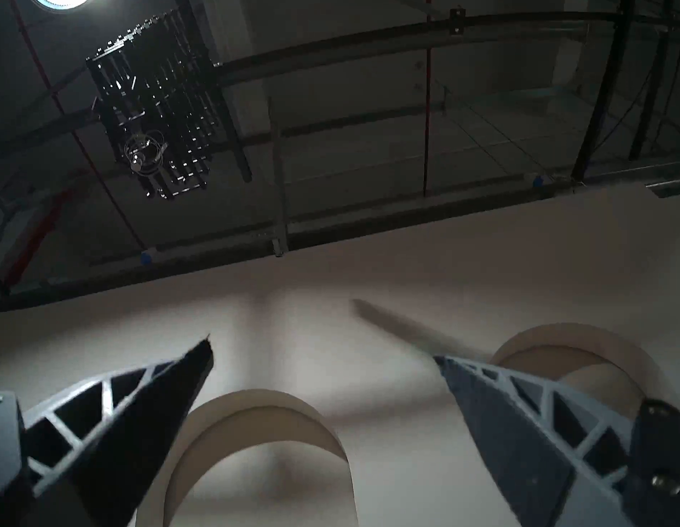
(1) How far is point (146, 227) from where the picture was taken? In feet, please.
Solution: 12.0
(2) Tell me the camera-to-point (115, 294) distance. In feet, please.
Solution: 6.4
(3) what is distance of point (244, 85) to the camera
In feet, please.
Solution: 9.7
